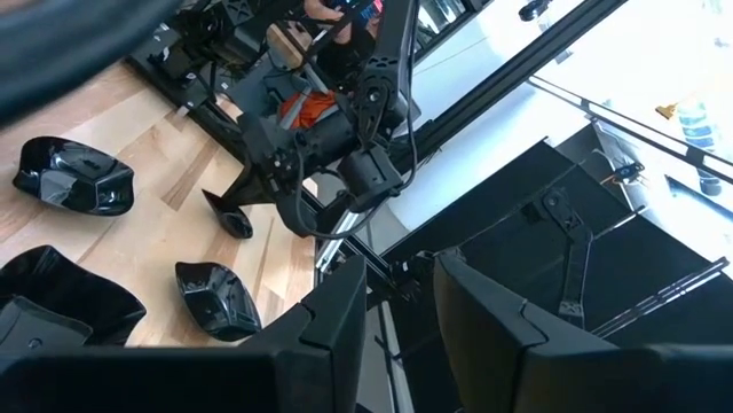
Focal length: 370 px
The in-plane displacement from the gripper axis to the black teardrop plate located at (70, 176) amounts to 269 millimetres to the left and 25 millimetres down.
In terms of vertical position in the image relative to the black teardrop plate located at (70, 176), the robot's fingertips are further down.
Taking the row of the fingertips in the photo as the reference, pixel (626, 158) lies above it.
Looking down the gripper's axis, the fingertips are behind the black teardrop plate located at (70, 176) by 211 millimetres.
